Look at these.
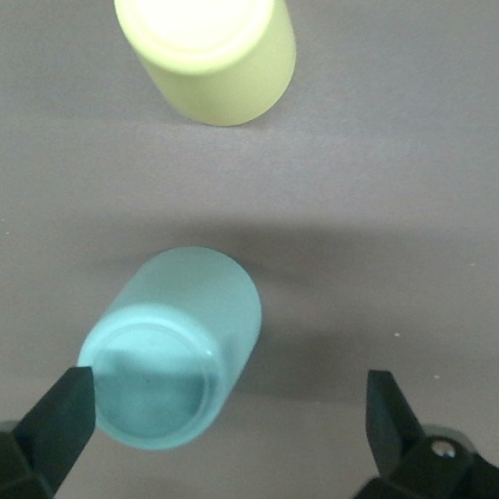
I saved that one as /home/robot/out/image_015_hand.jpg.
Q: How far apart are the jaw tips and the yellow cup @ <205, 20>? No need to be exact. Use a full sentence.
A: The yellow cup @ <205, 20> lies roughly 125 millimetres from the fingertips.
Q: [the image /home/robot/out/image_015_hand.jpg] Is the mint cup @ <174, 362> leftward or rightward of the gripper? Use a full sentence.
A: With the gripper as reference, the mint cup @ <174, 362> sits to the left.
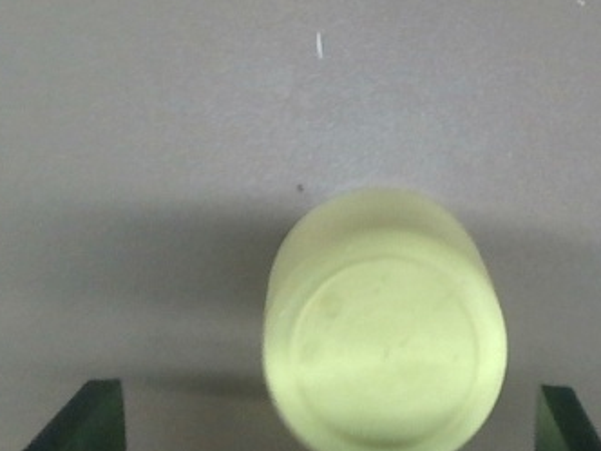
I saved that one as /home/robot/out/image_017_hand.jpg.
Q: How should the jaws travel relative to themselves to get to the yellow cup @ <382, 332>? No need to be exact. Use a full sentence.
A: The displacement from the fingertips to the yellow cup @ <382, 332> in the end-effector frame is 11 millimetres to the right, 18 millimetres up and 3 millimetres back.
